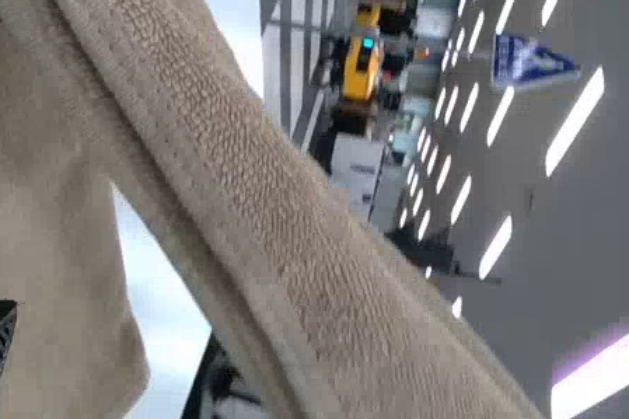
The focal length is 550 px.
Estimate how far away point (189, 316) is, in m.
0.660
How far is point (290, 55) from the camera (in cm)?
526.9
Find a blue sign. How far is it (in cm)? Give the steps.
Location: (526, 63)
Endpoints: (493, 60), (577, 65)
Size in pixels = sqrt((577 - 493)^2 + (65 - 60)^2) = 84 px
Actual size ≈ 46.2 cm
Distance = focal length * actual size / size in pixels = 550 * 46.2 / 84 = 302.5 cm
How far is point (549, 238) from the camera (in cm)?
503.5
